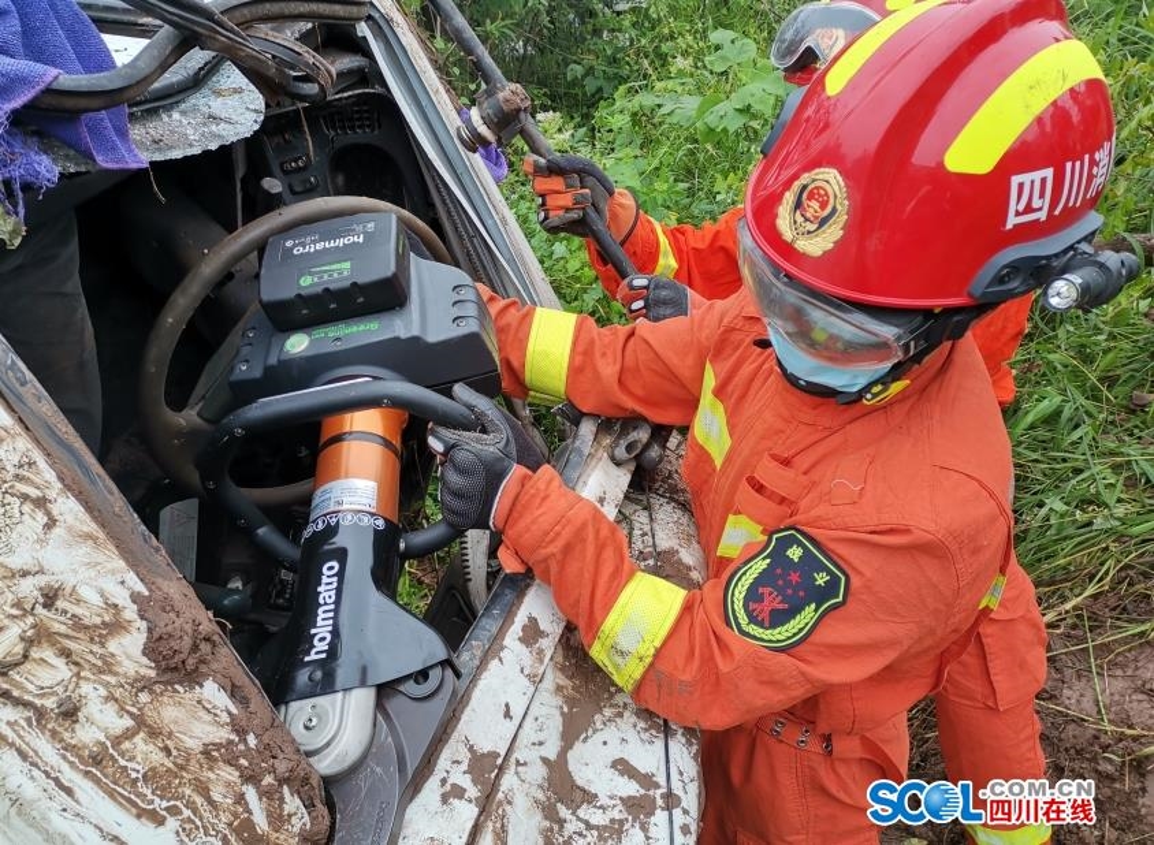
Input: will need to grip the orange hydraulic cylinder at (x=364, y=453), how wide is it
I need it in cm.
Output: I'd put it at 9.7 cm.
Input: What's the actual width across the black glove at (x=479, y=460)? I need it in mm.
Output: It measures about 118 mm.
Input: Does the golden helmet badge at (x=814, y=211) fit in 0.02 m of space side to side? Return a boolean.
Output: False
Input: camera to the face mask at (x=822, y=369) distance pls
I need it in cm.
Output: Somewhere near 103.8 cm.
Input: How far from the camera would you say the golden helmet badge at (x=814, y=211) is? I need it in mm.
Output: About 978 mm from the camera.
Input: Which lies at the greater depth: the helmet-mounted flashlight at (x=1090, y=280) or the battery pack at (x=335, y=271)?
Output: The battery pack is the more distant one.
